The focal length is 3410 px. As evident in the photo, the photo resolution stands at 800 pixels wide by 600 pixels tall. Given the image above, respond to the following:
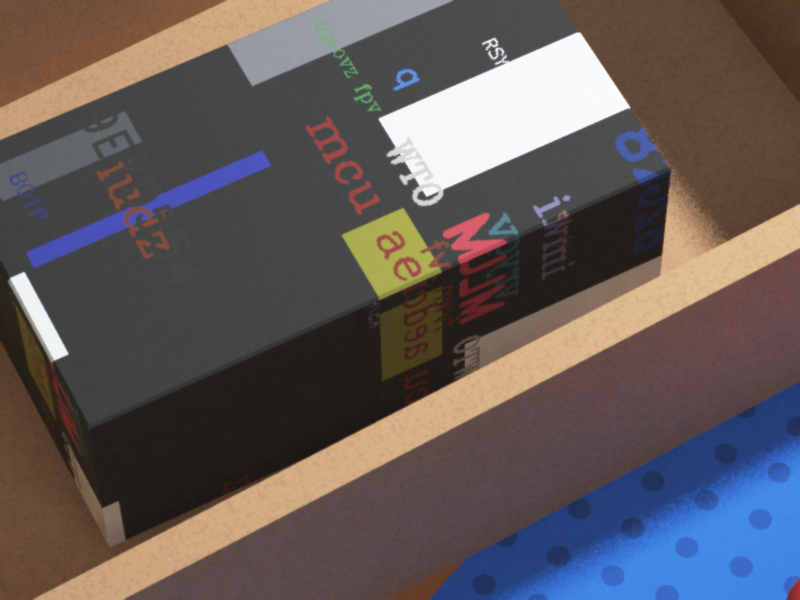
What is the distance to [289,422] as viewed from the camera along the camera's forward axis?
0.889m

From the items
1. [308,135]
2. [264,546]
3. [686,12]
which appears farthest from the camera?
[686,12]

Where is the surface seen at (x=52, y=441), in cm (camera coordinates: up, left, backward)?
(-3.8, 9.3, -91.4)

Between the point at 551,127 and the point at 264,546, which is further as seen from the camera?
the point at 551,127

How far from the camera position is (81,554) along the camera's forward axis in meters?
0.896

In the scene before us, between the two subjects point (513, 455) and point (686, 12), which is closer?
point (513, 455)

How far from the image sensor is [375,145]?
0.883m

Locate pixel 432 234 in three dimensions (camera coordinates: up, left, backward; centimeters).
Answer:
(1.7, -0.8, -86.9)

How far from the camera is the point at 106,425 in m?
0.844

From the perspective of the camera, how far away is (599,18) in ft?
3.226

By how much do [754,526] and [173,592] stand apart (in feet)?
0.557

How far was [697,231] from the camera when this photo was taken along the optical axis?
37.22 inches

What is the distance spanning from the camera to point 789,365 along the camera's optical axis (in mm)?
912

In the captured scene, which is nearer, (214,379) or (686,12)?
(214,379)

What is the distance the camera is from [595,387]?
858 millimetres

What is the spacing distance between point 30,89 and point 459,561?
0.191 m

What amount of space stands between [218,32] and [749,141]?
0.156 m

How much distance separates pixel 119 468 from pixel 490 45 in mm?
149

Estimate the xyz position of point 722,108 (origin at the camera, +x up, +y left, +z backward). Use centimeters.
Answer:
(5.4, -9.1, -96.7)

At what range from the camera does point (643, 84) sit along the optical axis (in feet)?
3.186

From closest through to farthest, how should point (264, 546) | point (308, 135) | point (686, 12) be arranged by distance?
point (264, 546) < point (308, 135) < point (686, 12)

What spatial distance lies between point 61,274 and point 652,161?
155mm

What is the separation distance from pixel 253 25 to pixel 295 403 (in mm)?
147
